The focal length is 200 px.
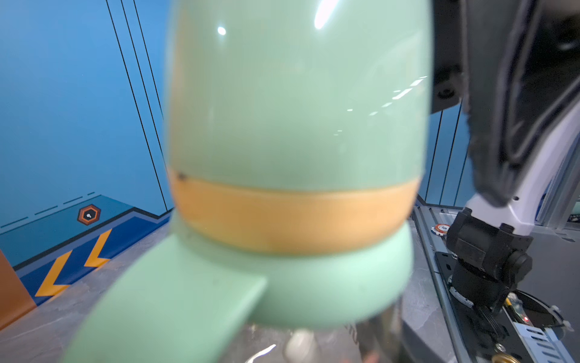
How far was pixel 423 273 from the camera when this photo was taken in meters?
0.414

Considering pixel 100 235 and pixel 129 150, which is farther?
pixel 129 150

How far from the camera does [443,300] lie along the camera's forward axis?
14.11 inches

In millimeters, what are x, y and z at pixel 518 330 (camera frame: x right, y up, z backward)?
(358, -217, -309)

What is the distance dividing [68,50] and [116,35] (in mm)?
118

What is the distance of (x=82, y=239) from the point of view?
18.92 inches

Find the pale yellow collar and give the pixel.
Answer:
(295, 217)

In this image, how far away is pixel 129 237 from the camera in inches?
22.61

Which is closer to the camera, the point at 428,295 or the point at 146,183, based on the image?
the point at 428,295

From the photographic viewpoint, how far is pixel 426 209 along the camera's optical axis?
0.611m

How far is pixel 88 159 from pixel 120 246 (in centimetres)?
23.0

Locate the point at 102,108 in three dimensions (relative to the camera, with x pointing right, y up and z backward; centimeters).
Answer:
(-44.5, 16.1, -49.8)

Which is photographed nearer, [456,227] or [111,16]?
[456,227]

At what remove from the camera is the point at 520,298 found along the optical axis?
359 millimetres

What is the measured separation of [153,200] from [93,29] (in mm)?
424

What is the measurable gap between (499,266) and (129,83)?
33.15 inches

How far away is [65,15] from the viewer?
42.5cm

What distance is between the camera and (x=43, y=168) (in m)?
0.416
